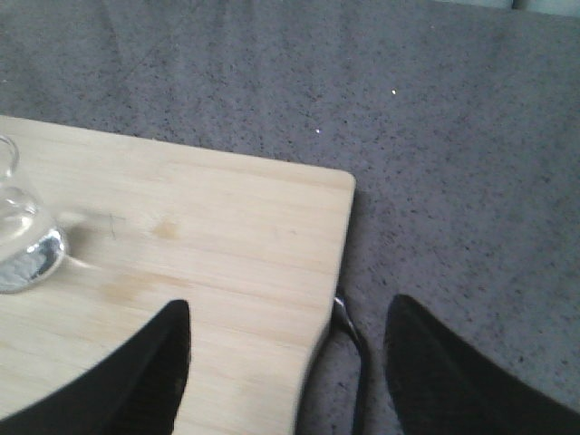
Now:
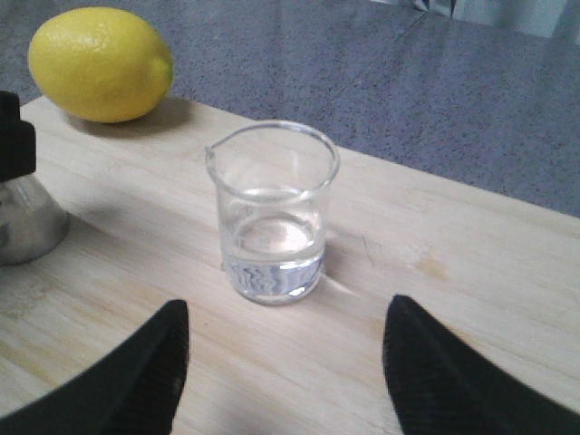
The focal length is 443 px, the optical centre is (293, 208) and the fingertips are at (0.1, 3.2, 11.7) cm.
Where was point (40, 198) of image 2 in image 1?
out of view
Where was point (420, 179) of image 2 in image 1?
[172, 152]
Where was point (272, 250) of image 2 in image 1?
out of view
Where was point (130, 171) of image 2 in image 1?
out of view
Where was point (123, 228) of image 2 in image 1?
out of view
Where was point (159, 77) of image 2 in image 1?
out of view
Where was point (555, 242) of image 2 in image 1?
[274, 188]
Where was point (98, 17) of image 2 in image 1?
out of view
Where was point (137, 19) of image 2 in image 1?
out of view
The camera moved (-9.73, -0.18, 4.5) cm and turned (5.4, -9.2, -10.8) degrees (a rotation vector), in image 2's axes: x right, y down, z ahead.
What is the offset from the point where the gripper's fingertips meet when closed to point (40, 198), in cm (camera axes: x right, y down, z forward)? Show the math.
Match in image 1: out of view, so can't triangulate
Depth by eye: about 20.3 cm
Right of the camera = (x - centre x) * depth / focal length = (40 - 293) * 20.3 / 443 = -11.6 cm
Down from the camera = (y - centre y) * depth / focal length = (198 - 208) * 20.3 / 443 = -0.5 cm
From the fingertips = (right, down, depth) - fingertips = (-11.6, -0.5, 20.3) - (0.1, 3.2, 11.7) = (-11.7, -3.7, 8.6) cm
Is that point where the fingertips would close? no
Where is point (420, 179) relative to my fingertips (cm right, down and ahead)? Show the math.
Match in image 1: (172, 152)
Lens distortion: small
With the camera's turn undone = (172, 152) rotated by (-5.4, 9.2, 10.8) degrees = (254, 181)
Shift in x = 254 - 420 = -166 px
Pixels from centre = 254 - 293 = -39 px
Depth = (focal length * move right - pixels from centre * move ahead) / shift = (443 * (-9.73) - (-39) * 4.5) / (-166) = (-4310.39 - (-175.5)) / (-166) = -4134.89 / (-166) = 24.9 cm
Right of the camera = (x - centre x) * depth / focal length = (420 - 293) * 24.9 / 443 = 7.1 cm
Down from the camera = (y - centre y) * depth / focal length = (179 - 208) * 24.9 / 443 = -1.6 cm
From the fingertips = (right, down, depth) - fingertips = (7.1, -1.6, 24.9) - (0.1, 3.2, 11.7) = (7.0, -4.8, 13.2) cm
Is that point where the fingertips would close? no
